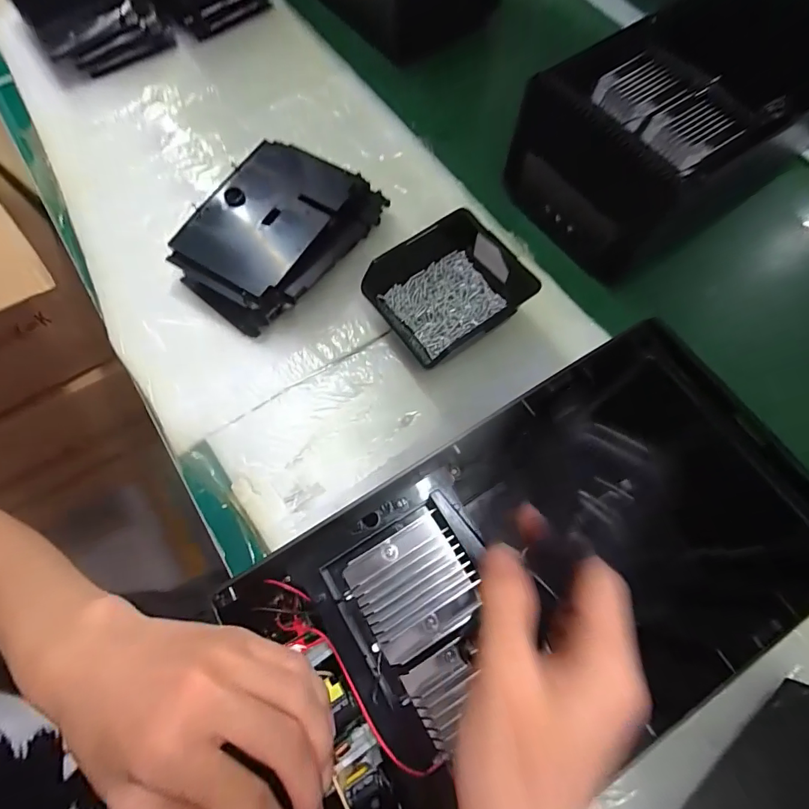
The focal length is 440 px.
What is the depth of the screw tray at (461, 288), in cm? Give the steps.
Opposite edges: (391, 329), (500, 240)
Physical size ≈ 14.1 cm
Size in the image = √((500 − 391)² + (329 − 240)²) = 141 px
Distance from the camera = focal length × physical size ÷ size in the image = 440 × 14.1 ÷ 141 = 44.0 cm
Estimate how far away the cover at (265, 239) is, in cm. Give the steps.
Opposite edges: (337, 165), (207, 304)
Physical size ≈ 20.5 cm
Size in the image = √((337 − 207)² + (304 − 165)²) = 190 px
Distance from the camera = focal length × physical size ÷ size in the image = 440 × 20.5 ÷ 190 = 47.5 cm
